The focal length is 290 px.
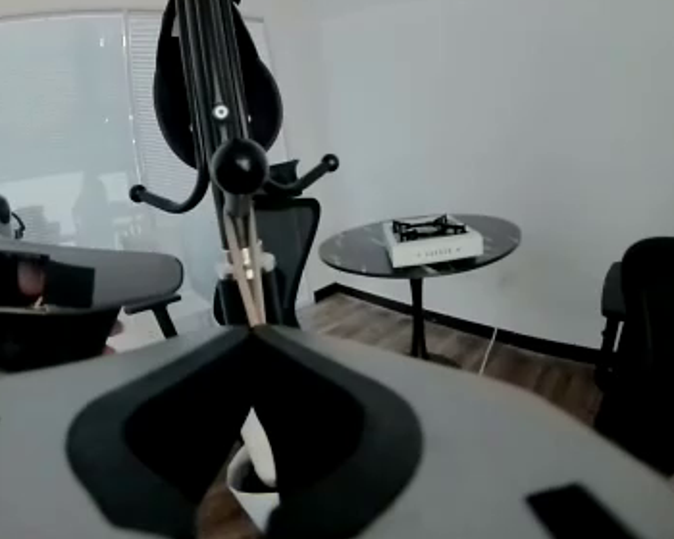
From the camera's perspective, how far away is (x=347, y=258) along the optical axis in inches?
42.46

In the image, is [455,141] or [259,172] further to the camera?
[455,141]

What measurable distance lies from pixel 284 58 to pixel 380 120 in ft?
3.179

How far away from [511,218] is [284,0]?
2.297m

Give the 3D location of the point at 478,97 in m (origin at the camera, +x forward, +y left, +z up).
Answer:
(1.233, -0.726, 0.757)

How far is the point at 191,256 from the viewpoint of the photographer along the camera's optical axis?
5.679ft

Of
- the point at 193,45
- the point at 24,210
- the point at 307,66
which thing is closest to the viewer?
the point at 193,45

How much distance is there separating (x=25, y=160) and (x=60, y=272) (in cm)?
185.1

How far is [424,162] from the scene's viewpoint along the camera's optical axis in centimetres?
157.3

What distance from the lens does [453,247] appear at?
0.847 m

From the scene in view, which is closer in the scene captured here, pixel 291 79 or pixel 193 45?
pixel 193 45

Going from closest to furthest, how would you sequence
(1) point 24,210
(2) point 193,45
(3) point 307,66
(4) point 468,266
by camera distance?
1. (2) point 193,45
2. (4) point 468,266
3. (1) point 24,210
4. (3) point 307,66

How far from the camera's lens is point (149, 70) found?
1.251 m

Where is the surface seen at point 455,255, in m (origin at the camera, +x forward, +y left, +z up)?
(0.850, -0.334, 0.031)

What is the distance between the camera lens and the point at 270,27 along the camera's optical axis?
1695mm

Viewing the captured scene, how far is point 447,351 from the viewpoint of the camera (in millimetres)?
1649

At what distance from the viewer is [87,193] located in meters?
1.221

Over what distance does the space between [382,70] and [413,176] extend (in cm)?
66.2

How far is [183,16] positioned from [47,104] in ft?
5.890

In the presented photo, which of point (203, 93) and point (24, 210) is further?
point (24, 210)

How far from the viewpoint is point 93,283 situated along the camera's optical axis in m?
0.108

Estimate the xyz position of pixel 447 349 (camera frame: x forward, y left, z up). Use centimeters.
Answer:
(166.8, -60.2, -44.2)

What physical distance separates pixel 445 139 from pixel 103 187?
1955 mm
